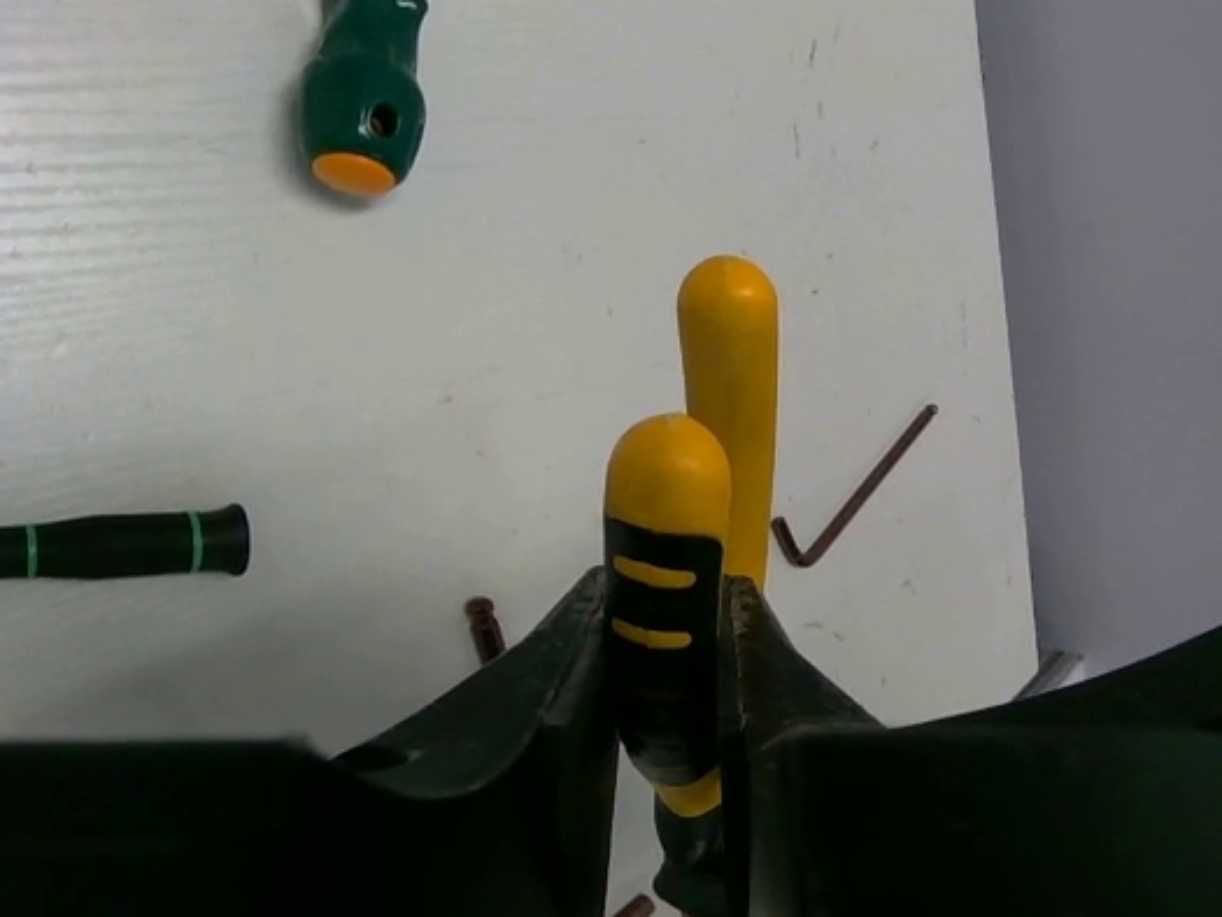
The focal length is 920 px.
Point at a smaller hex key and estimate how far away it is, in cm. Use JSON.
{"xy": [857, 499], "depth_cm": 47.1}
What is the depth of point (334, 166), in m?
0.25
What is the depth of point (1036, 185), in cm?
57.8
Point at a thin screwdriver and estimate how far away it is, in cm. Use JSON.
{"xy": [361, 108], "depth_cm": 24.4}
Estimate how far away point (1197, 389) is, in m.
0.56
